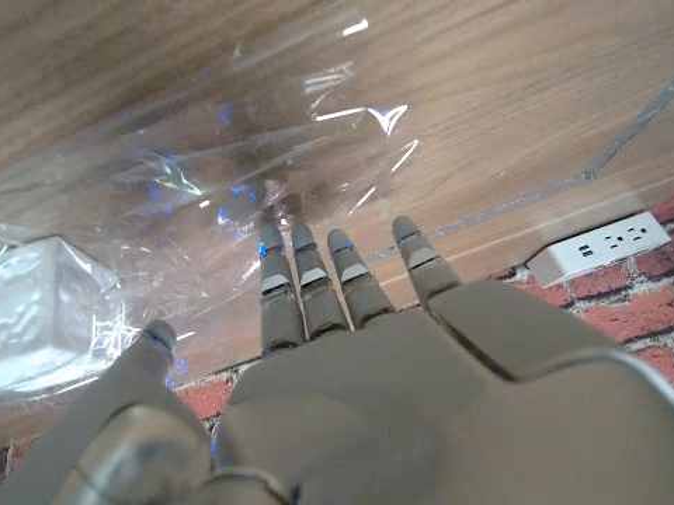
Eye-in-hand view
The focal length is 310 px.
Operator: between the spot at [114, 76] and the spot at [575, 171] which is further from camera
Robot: the spot at [575, 171]
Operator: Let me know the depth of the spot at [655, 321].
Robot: 0.542 meters
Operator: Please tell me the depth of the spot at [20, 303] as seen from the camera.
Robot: 0.118 meters
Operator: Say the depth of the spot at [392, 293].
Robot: 0.459 meters
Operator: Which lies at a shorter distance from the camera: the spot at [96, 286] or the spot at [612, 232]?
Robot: the spot at [96, 286]
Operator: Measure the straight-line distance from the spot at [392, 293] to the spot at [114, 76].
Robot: 0.410 meters
